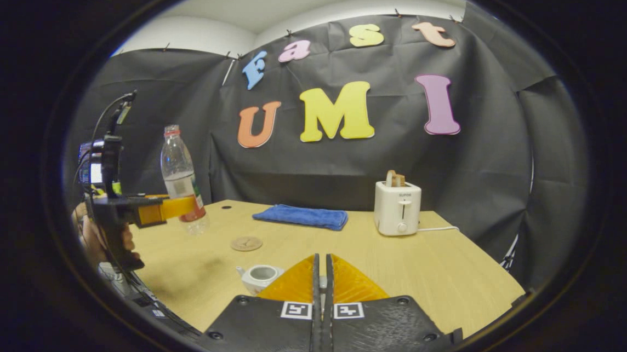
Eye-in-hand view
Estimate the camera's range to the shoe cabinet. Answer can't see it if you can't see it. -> can't see it
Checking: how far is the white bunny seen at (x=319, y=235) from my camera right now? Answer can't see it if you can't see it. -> can't see it
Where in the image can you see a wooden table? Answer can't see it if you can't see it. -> (x=455, y=272)
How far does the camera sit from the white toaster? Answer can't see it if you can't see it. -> 17.6 in.
